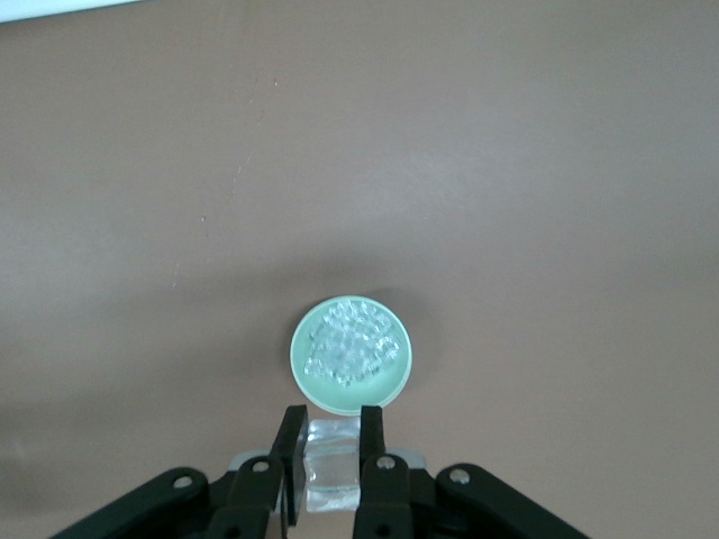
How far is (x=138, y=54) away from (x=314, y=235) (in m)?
0.289

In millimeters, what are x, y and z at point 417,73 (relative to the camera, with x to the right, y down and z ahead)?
(64, -228, 498)

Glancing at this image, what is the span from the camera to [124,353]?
1.748ft

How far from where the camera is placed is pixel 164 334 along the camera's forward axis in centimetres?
53.0

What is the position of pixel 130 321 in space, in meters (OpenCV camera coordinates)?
(-0.283, 0.062, 0.529)

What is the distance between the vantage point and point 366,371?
0.511 m

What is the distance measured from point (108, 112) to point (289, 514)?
21.01 inches

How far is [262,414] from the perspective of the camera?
540mm

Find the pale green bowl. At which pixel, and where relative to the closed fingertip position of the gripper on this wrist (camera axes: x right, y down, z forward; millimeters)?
(300,362), offset (-60, 44, 334)

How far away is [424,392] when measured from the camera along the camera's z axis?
537 mm

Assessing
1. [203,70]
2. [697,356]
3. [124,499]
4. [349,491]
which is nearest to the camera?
[124,499]

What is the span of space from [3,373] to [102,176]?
0.909 feet

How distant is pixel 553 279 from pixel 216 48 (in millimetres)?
479

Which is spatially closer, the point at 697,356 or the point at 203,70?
the point at 203,70

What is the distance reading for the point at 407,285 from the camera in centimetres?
52.3

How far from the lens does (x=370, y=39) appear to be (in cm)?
49.5

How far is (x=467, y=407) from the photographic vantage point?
53.9 centimetres

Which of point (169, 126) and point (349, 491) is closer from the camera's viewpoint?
point (349, 491)

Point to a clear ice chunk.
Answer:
[334, 465]
